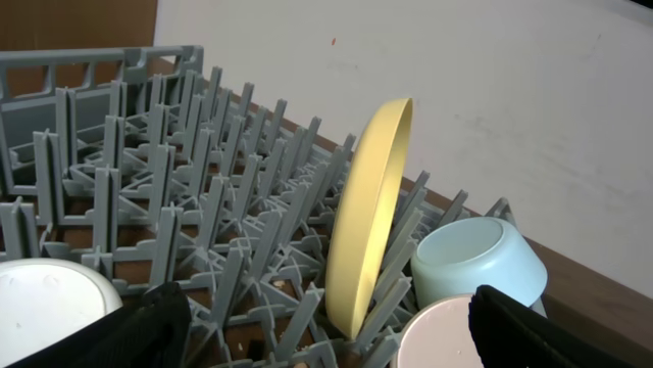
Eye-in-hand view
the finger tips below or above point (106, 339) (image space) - above
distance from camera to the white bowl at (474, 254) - 273 millimeters
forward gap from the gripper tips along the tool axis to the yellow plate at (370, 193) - 86 millimeters
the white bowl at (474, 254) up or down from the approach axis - down
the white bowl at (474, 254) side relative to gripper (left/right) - right
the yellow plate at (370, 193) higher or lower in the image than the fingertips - higher
